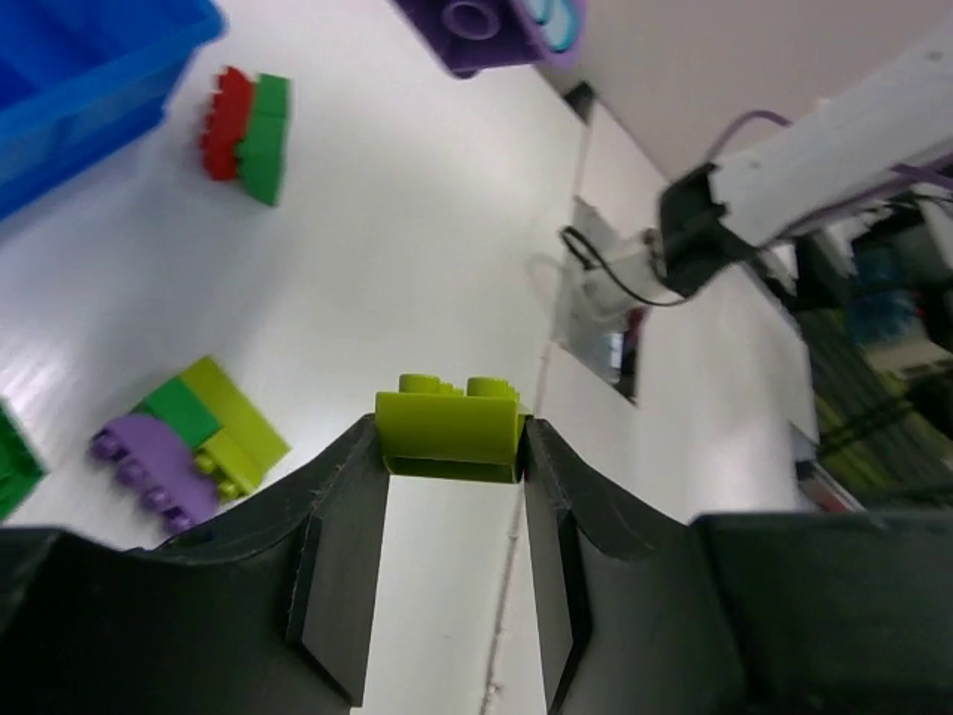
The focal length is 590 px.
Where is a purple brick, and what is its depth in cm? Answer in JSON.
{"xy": [151, 455], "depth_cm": 25.5}
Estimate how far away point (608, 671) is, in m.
0.060
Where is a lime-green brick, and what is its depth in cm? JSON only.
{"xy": [441, 432], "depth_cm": 12.7}
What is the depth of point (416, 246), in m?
0.453
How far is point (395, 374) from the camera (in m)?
0.401
